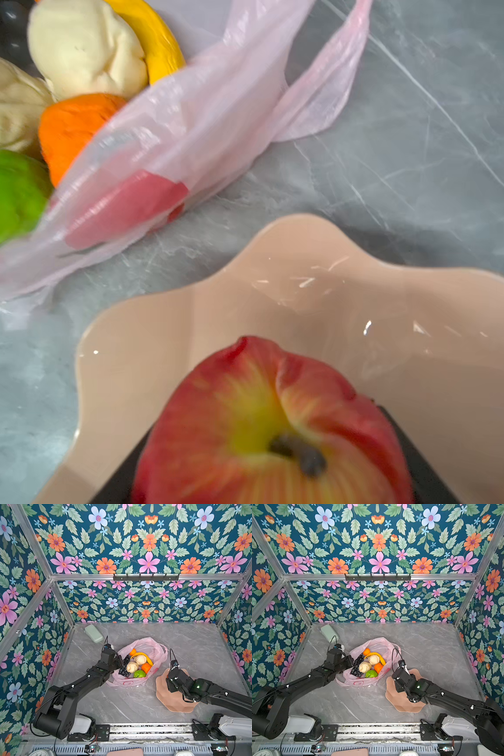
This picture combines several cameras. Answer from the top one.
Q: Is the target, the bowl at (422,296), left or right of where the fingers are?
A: Right for the bowl at (422,296).
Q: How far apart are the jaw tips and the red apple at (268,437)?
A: Distance is 3.2 centimeters.
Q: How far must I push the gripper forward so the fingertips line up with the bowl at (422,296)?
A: Around 5.8 centimeters to go.
